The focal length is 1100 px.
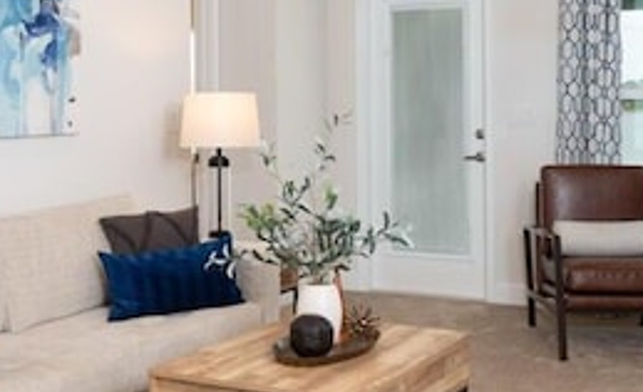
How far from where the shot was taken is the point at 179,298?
437cm

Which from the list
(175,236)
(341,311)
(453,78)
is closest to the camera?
(341,311)

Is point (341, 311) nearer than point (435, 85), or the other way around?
point (341, 311)

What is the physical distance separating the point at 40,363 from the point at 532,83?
3.92m

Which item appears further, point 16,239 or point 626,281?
point 626,281

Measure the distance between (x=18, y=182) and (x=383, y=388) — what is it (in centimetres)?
212

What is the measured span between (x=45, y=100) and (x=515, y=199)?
3160mm

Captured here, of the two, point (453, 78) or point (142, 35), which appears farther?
point (453, 78)

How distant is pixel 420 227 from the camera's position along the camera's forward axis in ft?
23.4

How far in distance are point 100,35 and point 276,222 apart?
74.0 inches

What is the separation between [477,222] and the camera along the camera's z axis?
6.91 metres

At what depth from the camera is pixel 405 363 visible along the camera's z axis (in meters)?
3.43

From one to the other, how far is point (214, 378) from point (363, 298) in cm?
378

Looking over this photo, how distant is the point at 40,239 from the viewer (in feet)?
13.9

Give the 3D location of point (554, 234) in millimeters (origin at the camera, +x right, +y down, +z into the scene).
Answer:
(1175, 190, 5616)

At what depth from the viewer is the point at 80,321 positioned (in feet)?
13.8

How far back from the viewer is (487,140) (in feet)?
22.3

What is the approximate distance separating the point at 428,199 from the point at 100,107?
2664 mm

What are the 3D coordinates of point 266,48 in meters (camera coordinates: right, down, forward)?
(-0.33, -0.88, 6.52)

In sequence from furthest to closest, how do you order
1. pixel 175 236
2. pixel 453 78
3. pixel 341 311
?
pixel 453 78 → pixel 175 236 → pixel 341 311

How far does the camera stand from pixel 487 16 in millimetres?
6710

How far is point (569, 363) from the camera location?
5344mm

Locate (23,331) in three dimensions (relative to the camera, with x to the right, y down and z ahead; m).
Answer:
(-1.09, 0.49, 4.04)
